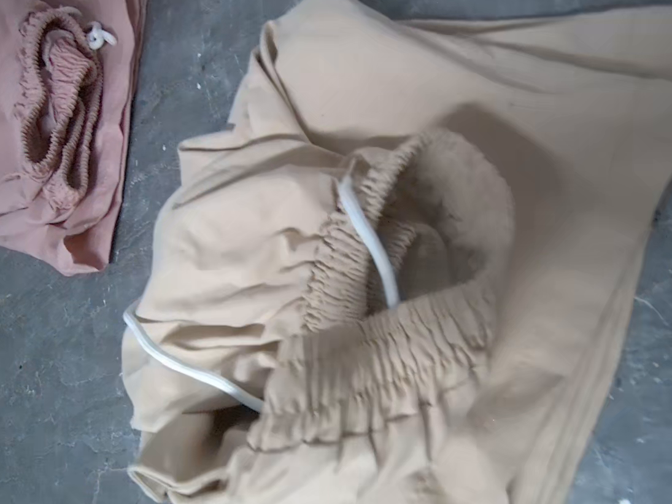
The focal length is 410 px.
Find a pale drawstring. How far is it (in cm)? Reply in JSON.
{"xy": [351, 205], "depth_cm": 16.1}
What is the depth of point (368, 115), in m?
0.235
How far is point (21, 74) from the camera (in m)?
0.379
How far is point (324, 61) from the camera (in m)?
0.239
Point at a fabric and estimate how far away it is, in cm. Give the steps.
Pixel: (510, 133)
Edge pixels: (161, 210), (615, 365)
Apparent size = sqrt((615 - 161)^2 + (365 - 210)^2) = 480 px
True size ≈ 25.1 cm
Distance = focal length * true size / apparent size = 410 * 25.1 / 480 = 21.4 cm
